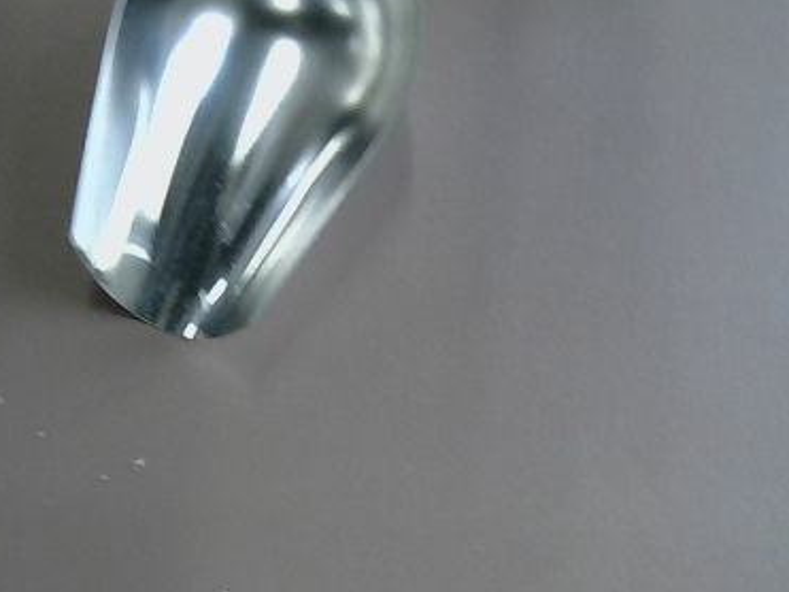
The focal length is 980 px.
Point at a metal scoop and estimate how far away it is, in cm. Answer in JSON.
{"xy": [260, 35], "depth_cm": 32.1}
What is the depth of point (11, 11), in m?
0.350
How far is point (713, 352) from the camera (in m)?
0.342
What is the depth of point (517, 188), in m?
0.345
